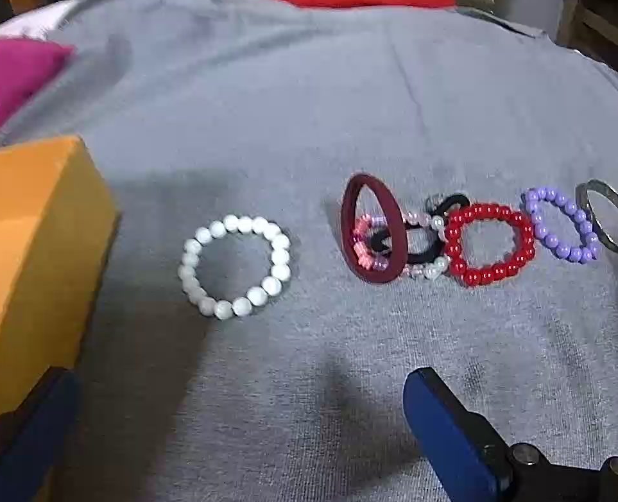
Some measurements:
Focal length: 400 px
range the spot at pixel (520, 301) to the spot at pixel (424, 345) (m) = 0.064
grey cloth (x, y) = (302, 107)
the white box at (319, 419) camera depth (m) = no white box in this image
